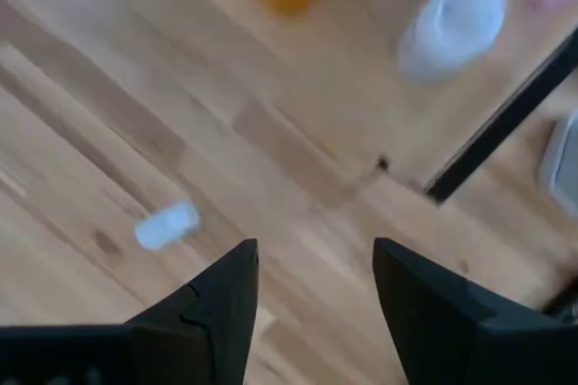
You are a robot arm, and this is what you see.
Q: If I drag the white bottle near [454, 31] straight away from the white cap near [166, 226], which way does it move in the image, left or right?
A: Right
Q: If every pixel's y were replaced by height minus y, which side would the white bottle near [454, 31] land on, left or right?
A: Right
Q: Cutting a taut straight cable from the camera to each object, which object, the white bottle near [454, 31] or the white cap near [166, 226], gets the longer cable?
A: The white cap
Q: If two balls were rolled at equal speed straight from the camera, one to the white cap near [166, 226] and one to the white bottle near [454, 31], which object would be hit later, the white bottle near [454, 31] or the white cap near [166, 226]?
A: The white cap
